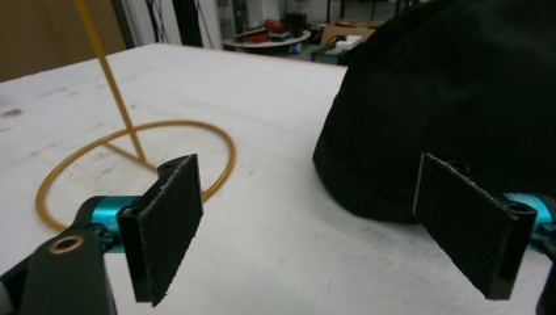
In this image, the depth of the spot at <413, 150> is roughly 14.4 cm.
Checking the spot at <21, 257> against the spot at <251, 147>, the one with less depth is the spot at <21, 257>.
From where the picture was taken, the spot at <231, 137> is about 28.4 cm away.
